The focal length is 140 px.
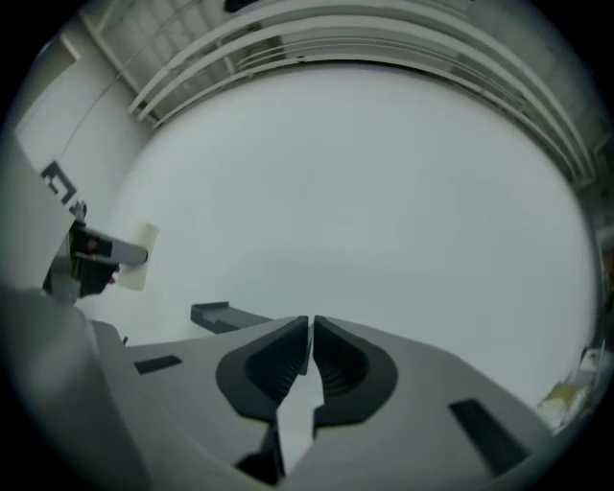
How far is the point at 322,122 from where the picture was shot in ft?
1.11

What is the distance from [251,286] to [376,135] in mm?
439

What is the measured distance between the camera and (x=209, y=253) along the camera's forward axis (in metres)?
0.28

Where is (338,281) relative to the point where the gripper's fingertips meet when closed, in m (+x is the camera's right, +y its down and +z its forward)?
(0.054, 0.006, 0.117)

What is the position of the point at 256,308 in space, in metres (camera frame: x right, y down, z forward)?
(-0.092, 0.114, 0.236)

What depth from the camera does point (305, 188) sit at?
27.8 centimetres

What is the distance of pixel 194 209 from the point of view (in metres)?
0.34

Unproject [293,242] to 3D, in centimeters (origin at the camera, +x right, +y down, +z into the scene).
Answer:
(-2.8, -0.4, 25.3)

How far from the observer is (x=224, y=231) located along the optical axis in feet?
0.95

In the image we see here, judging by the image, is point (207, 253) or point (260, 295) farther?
point (207, 253)

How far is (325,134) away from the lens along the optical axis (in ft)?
1.04

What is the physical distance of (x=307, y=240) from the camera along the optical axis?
24.9 centimetres

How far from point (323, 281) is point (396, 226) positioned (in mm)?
155

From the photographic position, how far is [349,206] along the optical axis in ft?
0.82

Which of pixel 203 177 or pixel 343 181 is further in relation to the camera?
pixel 203 177

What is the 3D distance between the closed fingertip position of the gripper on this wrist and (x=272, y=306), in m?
0.15

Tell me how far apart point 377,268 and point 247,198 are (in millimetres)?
295

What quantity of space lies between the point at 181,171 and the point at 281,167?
1.549 ft

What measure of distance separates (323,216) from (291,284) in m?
0.13

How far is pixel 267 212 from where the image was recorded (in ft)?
0.92

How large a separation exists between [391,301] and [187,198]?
0.57 metres

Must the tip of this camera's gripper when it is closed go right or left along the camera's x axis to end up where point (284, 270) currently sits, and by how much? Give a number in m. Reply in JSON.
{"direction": "left", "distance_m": 0.035}

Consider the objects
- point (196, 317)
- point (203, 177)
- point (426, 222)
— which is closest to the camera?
point (196, 317)

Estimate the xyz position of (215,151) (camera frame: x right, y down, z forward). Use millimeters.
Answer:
(-330, -330, 409)

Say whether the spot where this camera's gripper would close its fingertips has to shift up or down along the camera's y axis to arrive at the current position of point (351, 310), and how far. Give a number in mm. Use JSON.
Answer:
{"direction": "down", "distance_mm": 50}

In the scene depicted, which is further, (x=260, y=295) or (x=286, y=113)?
(x=286, y=113)

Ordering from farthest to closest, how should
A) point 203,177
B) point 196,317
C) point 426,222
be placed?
point 203,177
point 426,222
point 196,317
